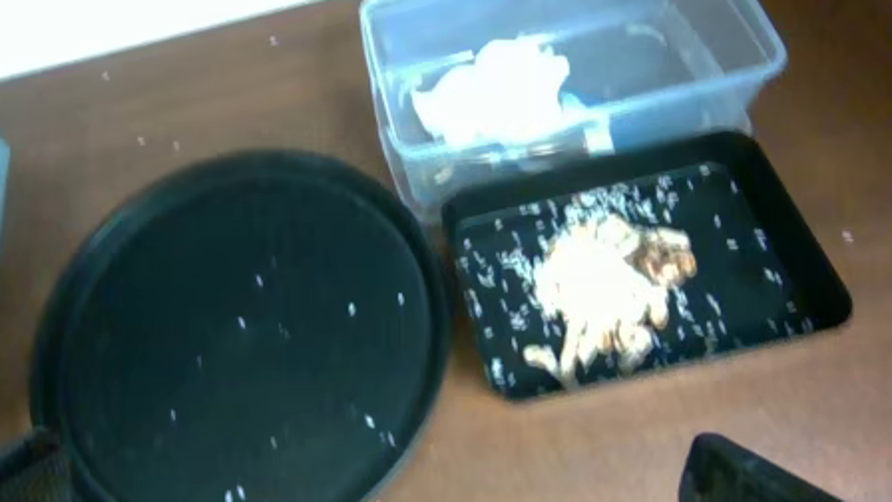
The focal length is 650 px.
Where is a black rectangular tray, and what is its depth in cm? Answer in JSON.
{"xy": [763, 295], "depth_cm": 50.9}
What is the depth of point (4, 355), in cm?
58.7
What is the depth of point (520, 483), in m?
0.471
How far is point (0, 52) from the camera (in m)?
0.748
